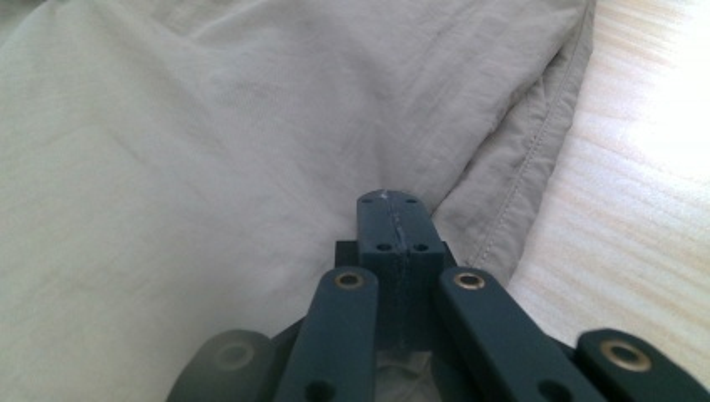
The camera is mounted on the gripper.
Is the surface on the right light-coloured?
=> Yes, the surface on the right is light-coloured.
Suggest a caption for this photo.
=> A dark robotic gripper reaches down to a piece of wrinkled fabric on a pale wood-grain surface.
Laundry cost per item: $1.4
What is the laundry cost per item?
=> $1.4 per item
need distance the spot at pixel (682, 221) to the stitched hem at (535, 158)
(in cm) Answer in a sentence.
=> The distance of the spot at pixel (682, 221) from the stitched hem at (535, 158) is about 5.9 centimeters.
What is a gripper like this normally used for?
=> It is normally used for grasping and moving objects.
